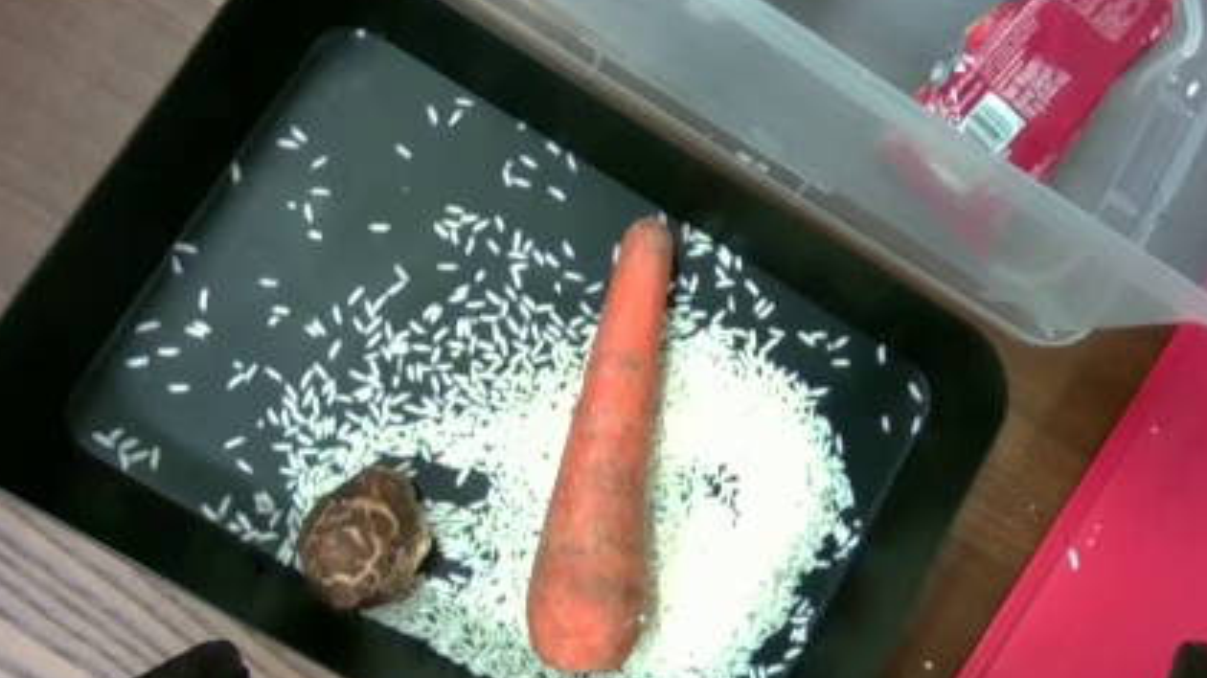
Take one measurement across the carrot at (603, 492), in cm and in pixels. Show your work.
True span: about 14.6 cm
Edges: (574, 669), (650, 219)
Apparent span = sqrt((650 - 574)^2 + (669 - 219)^2) = 456 px
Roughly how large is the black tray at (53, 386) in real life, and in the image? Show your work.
True span: about 26.9 cm
Edges: (106, 176), (894, 640)
Apparent span = sqrt((894 - 106)^2 + (640 - 176)^2) = 914 px
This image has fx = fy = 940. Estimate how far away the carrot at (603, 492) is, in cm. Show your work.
Depth = focal length * true span / apparent span = 940 * 14.6 / 456 = 30.1 cm
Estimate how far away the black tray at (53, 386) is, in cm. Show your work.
Depth = focal length * true span / apparent span = 940 * 26.9 / 914 = 27.7 cm
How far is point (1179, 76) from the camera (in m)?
0.359
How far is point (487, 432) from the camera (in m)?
0.310
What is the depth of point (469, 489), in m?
0.307
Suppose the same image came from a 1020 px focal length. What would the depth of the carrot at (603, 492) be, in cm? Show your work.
Depth = focal length * true span / apparent span = 1020 * 14.6 / 456 = 32.7 cm
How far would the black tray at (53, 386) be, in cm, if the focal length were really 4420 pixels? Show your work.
Depth = focal length * true span / apparent span = 4420 * 26.9 / 914 = 130.1 cm
